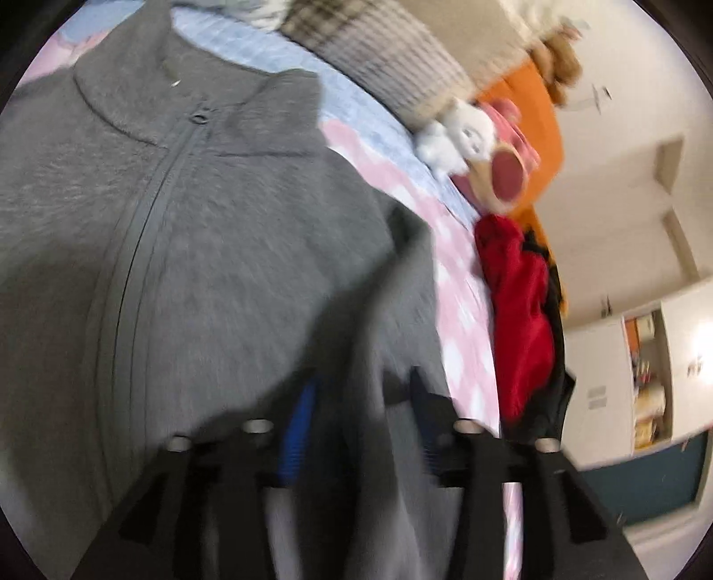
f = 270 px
**Question:** Estimate how far from the lens the spot at pixel x=535, y=138 is. Report lengths in centimetres. Just the number.
**Answer:** 59.1

**Question:** Check: the spot at pixel x=361, y=111 nearer than 70 cm to camera?
**Answer:** Yes

**Question:** How far back from the spot at pixel x=160, y=338 is the spot at pixel x=418, y=102 along the optical axis (centimetres)? Just the number.
**Answer:** 29.8

**Question:** At what distance from the camera does the spot at pixel x=368, y=325 appear (centimetres)? Just the number.
**Answer:** 12.6

**Question:** Give me the range from the camera to the spot at pixel x=575, y=373. Report lengths in centimetres. Just the number.
**Answer:** 141.4

**Question:** The spot at pixel x=161, y=111: more than 4 cm from the lens or not?
**Answer:** Yes

